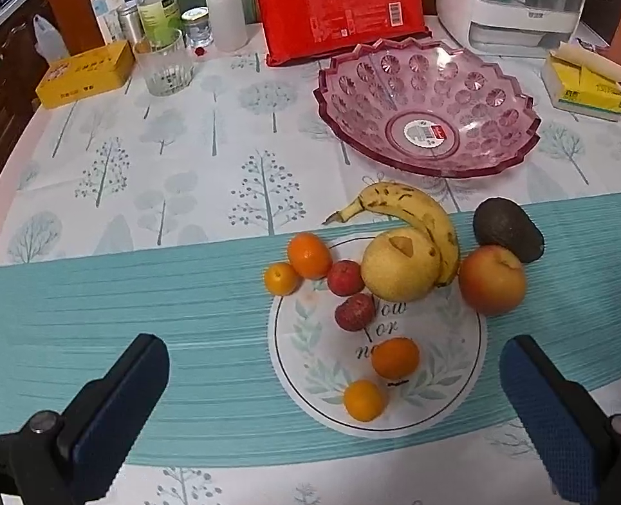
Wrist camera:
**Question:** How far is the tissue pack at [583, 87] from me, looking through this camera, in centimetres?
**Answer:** It's roughly 46.8 cm from the lens.

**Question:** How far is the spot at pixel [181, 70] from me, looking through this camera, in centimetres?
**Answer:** It's roughly 55.7 cm from the lens.

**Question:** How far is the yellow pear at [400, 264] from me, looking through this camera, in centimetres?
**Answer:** It's roughly 32.6 cm from the lens.

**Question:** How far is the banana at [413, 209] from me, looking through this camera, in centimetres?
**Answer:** It's roughly 39.5 cm from the lens.

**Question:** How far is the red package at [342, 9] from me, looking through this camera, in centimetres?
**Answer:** It's roughly 53.2 cm from the lens.

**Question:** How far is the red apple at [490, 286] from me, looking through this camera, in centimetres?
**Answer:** It's roughly 31.7 cm from the lens.

